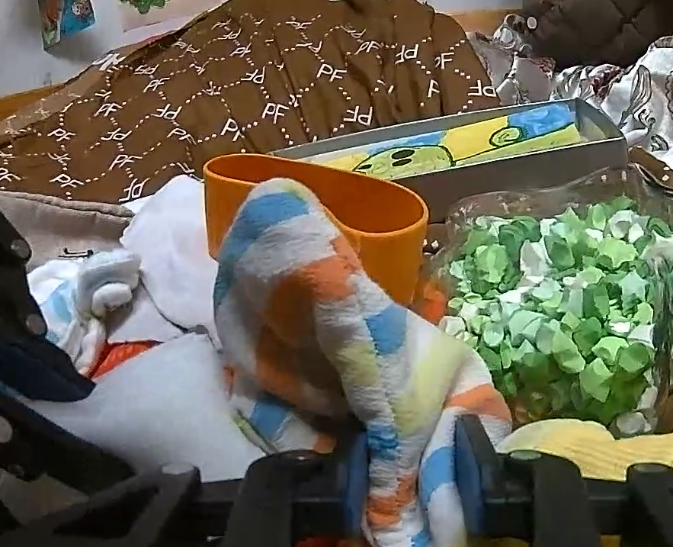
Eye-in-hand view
<question>How much distance separates the camera from the spot at pixel (448, 427)? Give it in centimeters.</question>
<answer>12.1 cm</answer>
<question>What's the depth to the spot at pixel (549, 507)? Give it in centimeters.</question>
<answer>7.5 cm</answer>
<question>What's the spatial distance between the spot at pixel (425, 107) and the spot at pixel (642, 505)? Give it in centimeters.</question>
<answer>62.8 cm</answer>
<question>i need the depth for the spot at pixel (425, 107)
Give it in centimeters.</question>
<answer>65.0 cm</answer>
<question>Camera-wise, the spot at pixel (383, 345) or the spot at pixel (42, 85), which is closer?</question>
<answer>the spot at pixel (383, 345)</answer>
<question>How far does the spot at pixel (642, 505) lie from the point of view of this shot? Give it in centimeters.</question>
<answer>7.1 cm</answer>
